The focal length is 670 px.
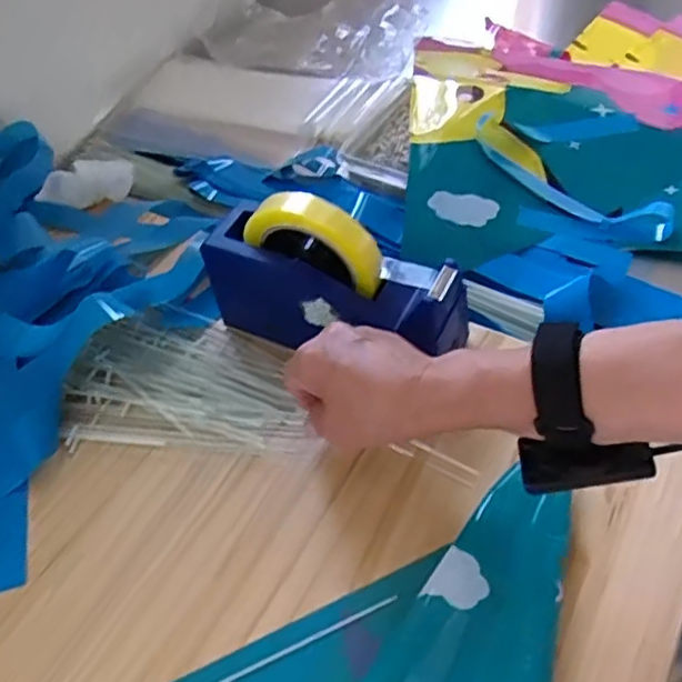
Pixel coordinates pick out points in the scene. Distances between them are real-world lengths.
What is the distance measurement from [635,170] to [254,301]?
1.443ft

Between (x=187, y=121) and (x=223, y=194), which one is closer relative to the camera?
(x=223, y=194)

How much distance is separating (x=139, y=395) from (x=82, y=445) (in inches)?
2.24

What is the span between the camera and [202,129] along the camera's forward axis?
850 millimetres

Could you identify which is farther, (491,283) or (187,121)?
(187,121)

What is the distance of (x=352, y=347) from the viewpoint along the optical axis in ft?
1.336

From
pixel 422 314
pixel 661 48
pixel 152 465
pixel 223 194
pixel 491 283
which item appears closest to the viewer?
pixel 422 314

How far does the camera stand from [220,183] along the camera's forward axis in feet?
2.476

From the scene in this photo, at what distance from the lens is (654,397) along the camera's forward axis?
12.52 inches

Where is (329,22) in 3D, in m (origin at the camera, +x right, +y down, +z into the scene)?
(-0.016, -0.434, 0.914)

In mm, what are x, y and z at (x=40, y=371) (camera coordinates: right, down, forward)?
(-245, 25, 548)

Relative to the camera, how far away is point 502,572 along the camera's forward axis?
16.58 inches

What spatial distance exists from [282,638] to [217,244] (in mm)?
282

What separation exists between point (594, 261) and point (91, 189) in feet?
1.674

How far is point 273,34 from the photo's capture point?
936 millimetres

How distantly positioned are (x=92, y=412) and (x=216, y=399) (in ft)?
0.326

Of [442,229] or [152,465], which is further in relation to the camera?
[442,229]

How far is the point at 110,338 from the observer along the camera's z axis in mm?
584

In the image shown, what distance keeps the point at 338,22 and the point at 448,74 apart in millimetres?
214

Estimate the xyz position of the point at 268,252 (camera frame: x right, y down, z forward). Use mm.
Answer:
(-54, -66, 500)

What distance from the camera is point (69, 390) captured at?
0.549 metres

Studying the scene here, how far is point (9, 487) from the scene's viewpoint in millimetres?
512

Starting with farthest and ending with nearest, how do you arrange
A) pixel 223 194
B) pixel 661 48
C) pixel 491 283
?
pixel 661 48 > pixel 223 194 > pixel 491 283
